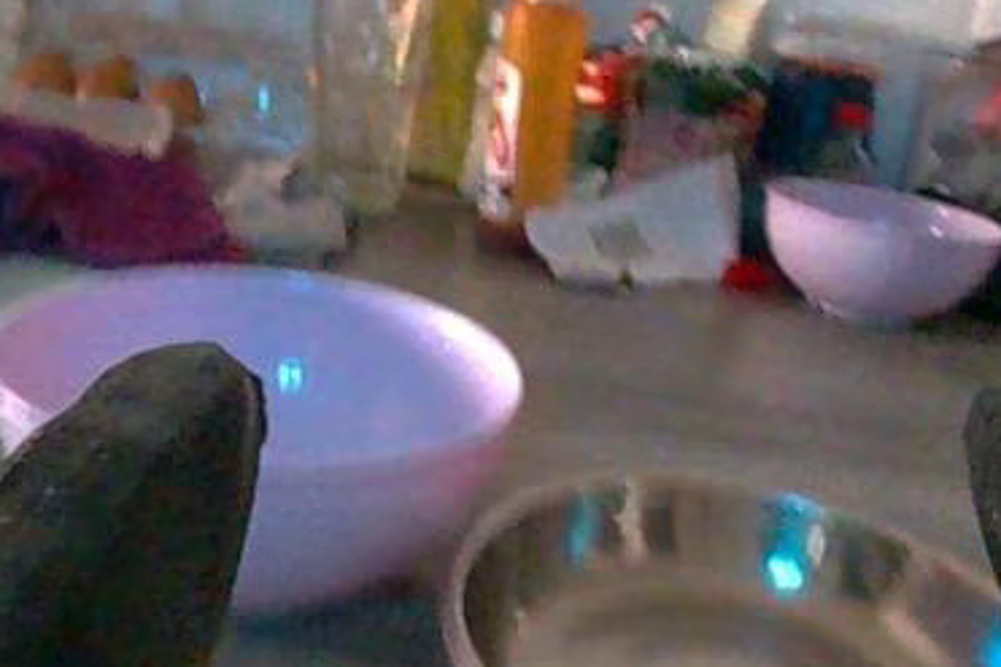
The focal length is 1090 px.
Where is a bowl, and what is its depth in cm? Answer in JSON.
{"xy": [829, 247], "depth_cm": 60.8}
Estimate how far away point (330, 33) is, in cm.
71.6
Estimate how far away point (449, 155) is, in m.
0.764
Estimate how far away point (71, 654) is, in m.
0.063
